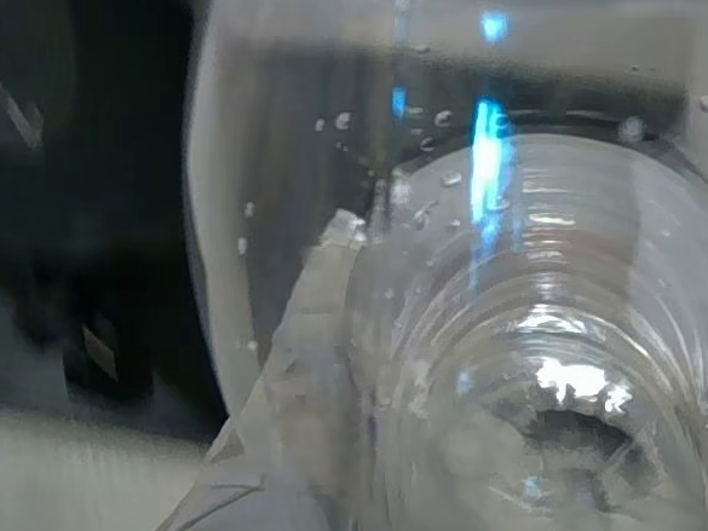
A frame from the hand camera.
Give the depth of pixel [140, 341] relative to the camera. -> 14.1 inches
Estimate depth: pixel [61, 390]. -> 13.7 inches
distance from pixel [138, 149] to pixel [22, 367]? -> 4.3 inches
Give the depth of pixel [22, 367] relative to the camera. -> 14.1 inches
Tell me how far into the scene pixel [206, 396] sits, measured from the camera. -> 13.3 inches
